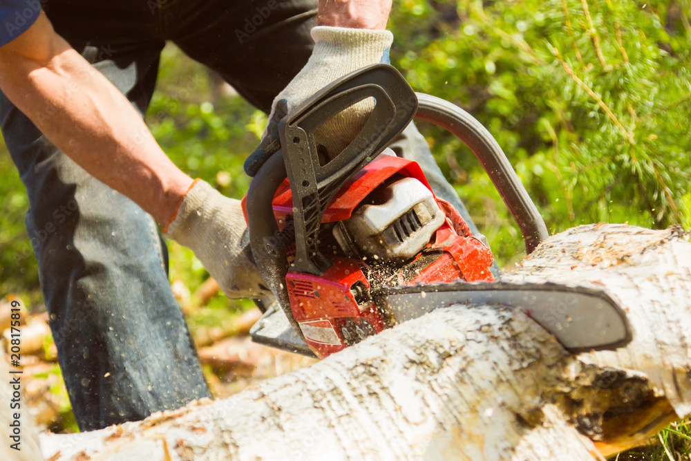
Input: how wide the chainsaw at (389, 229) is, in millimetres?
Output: Approximately 285 mm.
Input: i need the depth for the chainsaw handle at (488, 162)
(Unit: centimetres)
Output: Approximately 82.5 cm.
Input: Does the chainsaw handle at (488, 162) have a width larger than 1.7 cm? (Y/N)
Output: Y.
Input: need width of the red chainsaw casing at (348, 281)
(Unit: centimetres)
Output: Approximately 20.4 cm.
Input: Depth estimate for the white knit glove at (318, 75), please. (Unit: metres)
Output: Approximately 0.734 m.
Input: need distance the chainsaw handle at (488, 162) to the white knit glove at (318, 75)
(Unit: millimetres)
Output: Approximately 239 mm.
